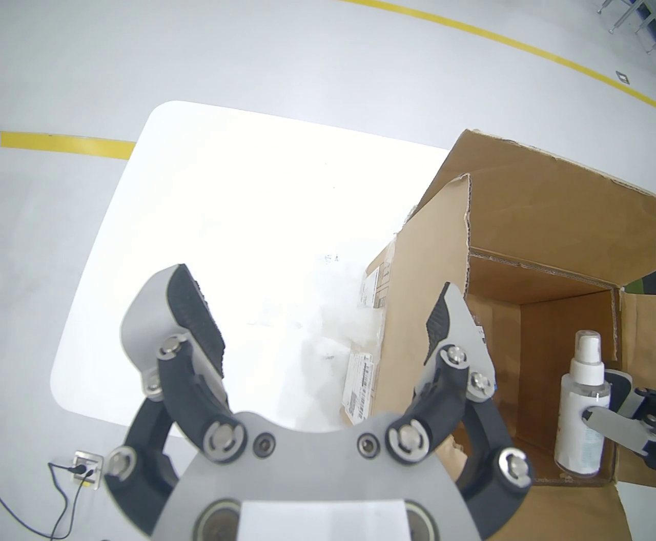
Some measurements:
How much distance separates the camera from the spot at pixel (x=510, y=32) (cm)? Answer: 161.2 cm
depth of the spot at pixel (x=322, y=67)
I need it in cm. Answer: 135.2 cm
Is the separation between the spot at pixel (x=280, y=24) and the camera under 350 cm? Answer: yep
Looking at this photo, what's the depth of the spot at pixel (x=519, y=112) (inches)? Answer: 55.5 in
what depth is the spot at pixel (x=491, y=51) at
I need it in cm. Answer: 152.6 cm
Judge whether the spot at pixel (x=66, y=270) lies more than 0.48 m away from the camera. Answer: yep
